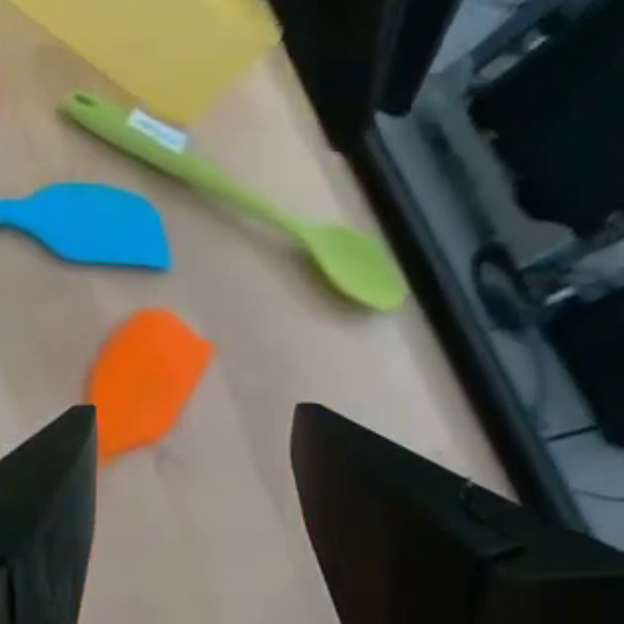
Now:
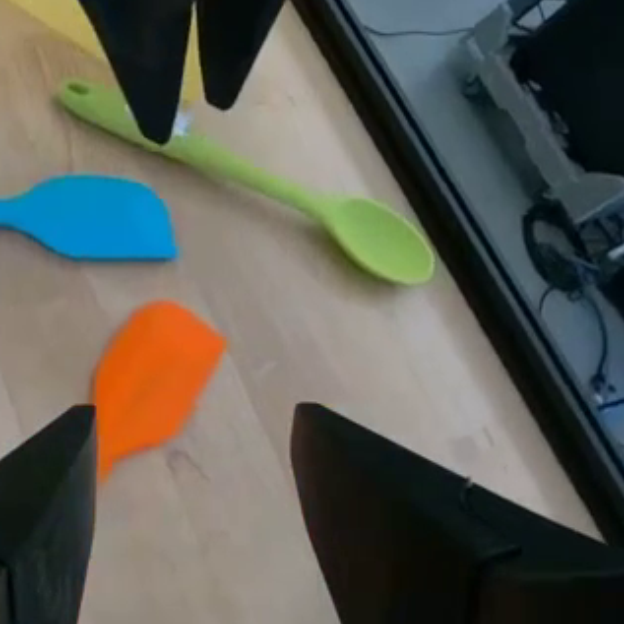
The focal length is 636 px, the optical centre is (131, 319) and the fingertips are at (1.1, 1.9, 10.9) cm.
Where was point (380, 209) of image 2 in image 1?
[357, 237]
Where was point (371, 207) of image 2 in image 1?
[348, 235]
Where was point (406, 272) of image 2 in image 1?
[379, 297]
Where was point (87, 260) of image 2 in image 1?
[86, 264]
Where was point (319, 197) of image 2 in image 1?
[303, 222]
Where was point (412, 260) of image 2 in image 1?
[385, 287]
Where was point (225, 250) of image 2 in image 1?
[215, 264]
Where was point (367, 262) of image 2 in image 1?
[344, 286]
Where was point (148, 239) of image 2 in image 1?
[145, 248]
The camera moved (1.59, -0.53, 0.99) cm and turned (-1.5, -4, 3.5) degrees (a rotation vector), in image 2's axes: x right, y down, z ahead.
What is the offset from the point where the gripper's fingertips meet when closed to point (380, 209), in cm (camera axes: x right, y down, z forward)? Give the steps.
Same point in image 1: (357, 237)
Lens distortion: small
With the camera's turn undone = (357, 237) rotated by (1.5, 4, -3.5) degrees = (403, 202)
Disparity in x = 403 − 380 = 23 px
Pixels from centre = 403 − 131 = 272 px
Depth = (focal length × move right − pixels from centre × move ahead) ÷ disparity = (636 × 1.59 − 272 × 0.99) ÷ 23 = (1011.24 − 269.28) ÷ 23 = 741.96 ÷ 23 = 32.3 cm
Right of the camera = (x − centre x) × depth ÷ focal length = (380 − 131) × 32.3 ÷ 636 = 12.6 cm
Down from the camera = (y − centre y) × depth ÷ focal length = (209 − 319) × 32.3 ÷ 636 = -5.6 cm
Offset = (right, down, depth) − fingertips = (12.6, -5.6, 32.3) − (1.1, 1.9, 10.9) = (11.5, -7.5, 21.4) cm
Between the fingers? no
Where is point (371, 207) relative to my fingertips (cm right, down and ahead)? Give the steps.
Same point in image 1: (348, 235)
Lens distortion: small
With the camera's turn undone = (348, 235) rotated by (1.5, 4, -3.5) degrees = (394, 201)
Disparity in x = 394 − 371 = 23 px
Pixels from centre = 394 − 131 = 263 px
Depth = (focal length × move right − pixels from centre × move ahead) ÷ disparity = (636 × 1.59 − 263 × 0.99) ÷ 23 = (1011.24 − 260.37) ÷ 23 = 750.87 ÷ 23 = 32.6 cm
Right of the camera = (x − centre x) × depth ÷ focal length = (371 − 131) × 32.6 ÷ 636 = 12.3 cm
Down from the camera = (y − centre y) × depth ÷ focal length = (207 − 319) × 32.6 ÷ 636 = -5.7 cm
Offset = (right, down, depth) − fingertips = (12.3, -5.7, 32.6) − (1.1, 1.9, 10.9) = (11.2, -7.6, 21.7) cm
Between the fingers? no
